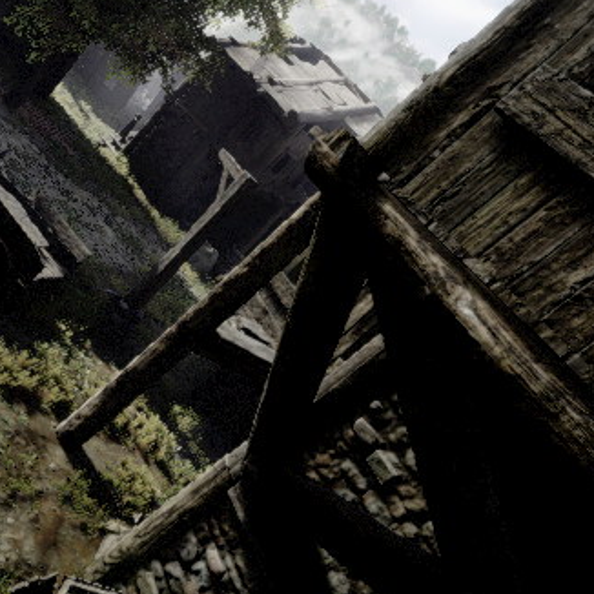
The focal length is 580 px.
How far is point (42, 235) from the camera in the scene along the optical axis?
10501mm

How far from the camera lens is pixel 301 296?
173 inches

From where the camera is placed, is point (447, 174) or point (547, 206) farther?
point (447, 174)

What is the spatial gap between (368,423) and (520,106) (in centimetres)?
311

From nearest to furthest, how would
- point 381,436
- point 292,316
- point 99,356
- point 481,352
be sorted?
point 481,352 → point 292,316 → point 381,436 → point 99,356

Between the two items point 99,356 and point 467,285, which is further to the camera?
point 99,356

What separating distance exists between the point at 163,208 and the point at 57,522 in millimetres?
20203

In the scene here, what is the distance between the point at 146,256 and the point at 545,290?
16.6 meters

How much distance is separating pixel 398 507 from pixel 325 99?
23134mm

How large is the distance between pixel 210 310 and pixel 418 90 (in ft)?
13.7

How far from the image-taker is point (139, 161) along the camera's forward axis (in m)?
25.4

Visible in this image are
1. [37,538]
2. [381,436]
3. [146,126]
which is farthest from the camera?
[146,126]

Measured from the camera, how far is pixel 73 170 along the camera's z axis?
62.9ft

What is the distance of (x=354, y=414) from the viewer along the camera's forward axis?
5552mm

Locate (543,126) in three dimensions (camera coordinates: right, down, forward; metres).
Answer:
(1.24, -0.85, 3.17)

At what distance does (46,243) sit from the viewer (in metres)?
10.3

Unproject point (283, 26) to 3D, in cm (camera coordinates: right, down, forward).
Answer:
(-53, -850, 1930)

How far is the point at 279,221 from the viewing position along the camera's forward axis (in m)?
28.7

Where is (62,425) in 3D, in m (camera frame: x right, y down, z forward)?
(-3.33, 1.83, 7.90)

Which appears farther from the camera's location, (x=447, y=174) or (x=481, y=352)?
(x=447, y=174)

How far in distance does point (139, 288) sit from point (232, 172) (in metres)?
2.96

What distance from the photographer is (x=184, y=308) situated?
53.3ft

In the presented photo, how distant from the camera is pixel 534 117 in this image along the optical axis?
10.6 ft
